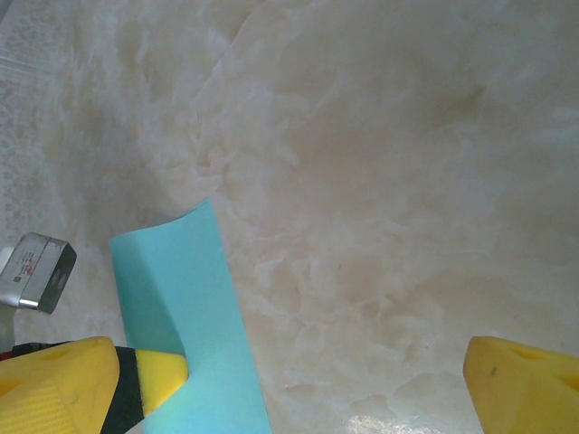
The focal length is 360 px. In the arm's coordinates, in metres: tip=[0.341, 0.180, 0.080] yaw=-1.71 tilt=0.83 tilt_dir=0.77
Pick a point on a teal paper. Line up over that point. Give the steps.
Teal paper: at (179, 307)
Spot straight below the gripper: (402, 307)
Error right in the image ≈ -0.159 m
Error up in the image ≈ -0.022 m
Image right, in the arm's axes = (cos(yaw), sin(yaw)) = (cos(-1.71), sin(-1.71)) = (-0.139, -0.990)
Image up, in the arm's axes = (-sin(yaw), cos(yaw)) = (0.990, -0.139)
Move = error right · image right + error up · image up = -0.159 · (-0.139, -0.990) + (-0.022) · (0.990, -0.139) = (0.000, 0.160) m
Goal = tip + move = (0.341, 0.180) + (0.000, 0.160) = (0.341, 0.340) m
Distance to move = √(0.000² + 0.160²) = 0.160 m
Already lined up (within 0.02 m)? 0.160 ≥ 0.02, so no
